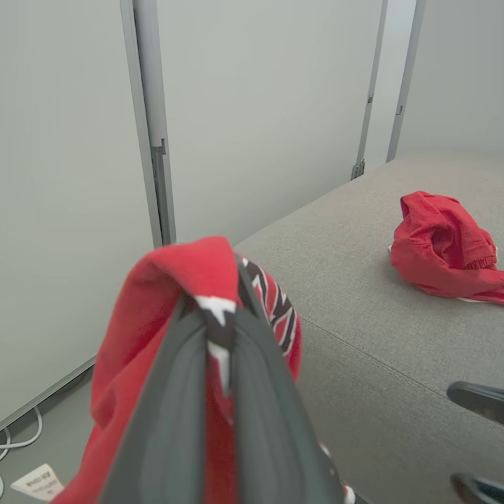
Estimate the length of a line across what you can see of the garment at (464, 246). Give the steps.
True size ≈ 10.5 cm
Edges: (454, 296), (471, 216)
Size in the image = sqrt((471 - 454)^2 + (296 - 216)^2) = 82 px
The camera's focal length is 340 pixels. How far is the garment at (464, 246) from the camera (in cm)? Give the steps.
Depth = focal length * true size / size in the image = 340 * 10.5 / 82 = 43.5 cm
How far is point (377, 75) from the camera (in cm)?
136.3
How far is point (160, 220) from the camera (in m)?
0.81
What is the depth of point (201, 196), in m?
0.88
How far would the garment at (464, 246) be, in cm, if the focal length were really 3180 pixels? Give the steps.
Depth = focal length * true size / size in the image = 3180 * 10.5 / 82 = 407.2 cm
